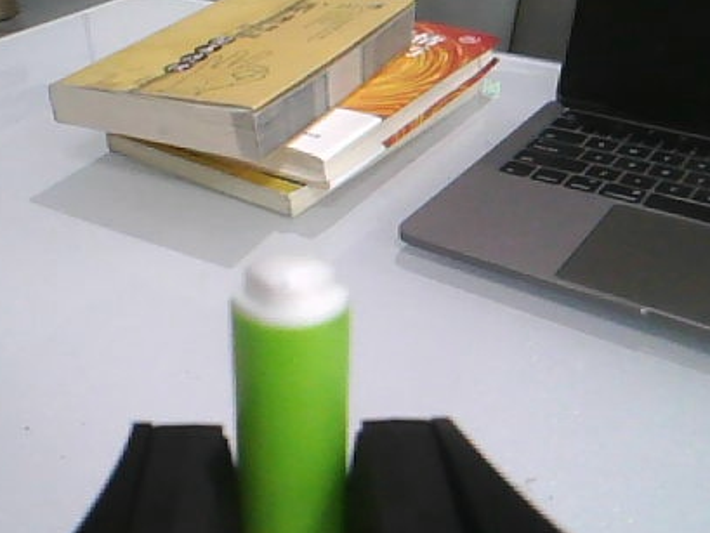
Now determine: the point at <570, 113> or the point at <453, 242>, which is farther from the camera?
point at <570, 113>
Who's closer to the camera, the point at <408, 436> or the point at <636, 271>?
point at <408, 436>
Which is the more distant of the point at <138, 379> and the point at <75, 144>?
point at <75, 144>
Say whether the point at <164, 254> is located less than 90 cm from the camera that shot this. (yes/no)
yes
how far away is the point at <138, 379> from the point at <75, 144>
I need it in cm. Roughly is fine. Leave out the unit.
25
